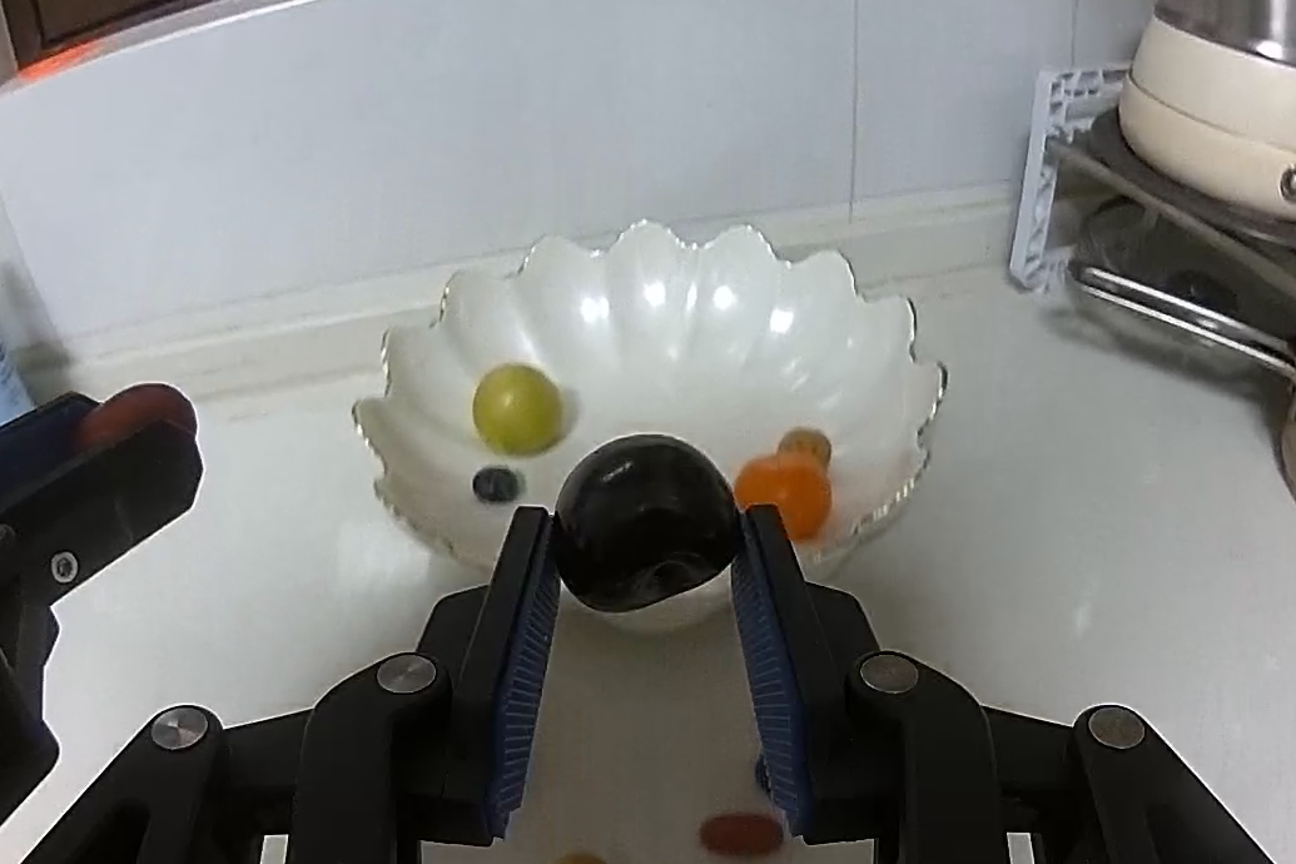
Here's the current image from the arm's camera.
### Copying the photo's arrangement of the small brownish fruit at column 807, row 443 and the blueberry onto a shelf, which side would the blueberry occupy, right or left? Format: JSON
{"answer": "left"}

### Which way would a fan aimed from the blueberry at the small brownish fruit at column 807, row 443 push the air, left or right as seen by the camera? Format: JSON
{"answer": "right"}

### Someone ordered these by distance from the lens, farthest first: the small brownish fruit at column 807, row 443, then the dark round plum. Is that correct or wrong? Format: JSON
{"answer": "correct"}

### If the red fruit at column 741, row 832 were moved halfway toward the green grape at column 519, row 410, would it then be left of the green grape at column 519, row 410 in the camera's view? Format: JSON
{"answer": "no"}

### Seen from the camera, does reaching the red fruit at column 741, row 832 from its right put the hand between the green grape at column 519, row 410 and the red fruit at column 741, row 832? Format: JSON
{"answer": "no"}

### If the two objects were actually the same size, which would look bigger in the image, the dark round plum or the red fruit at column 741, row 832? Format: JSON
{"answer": "the dark round plum"}

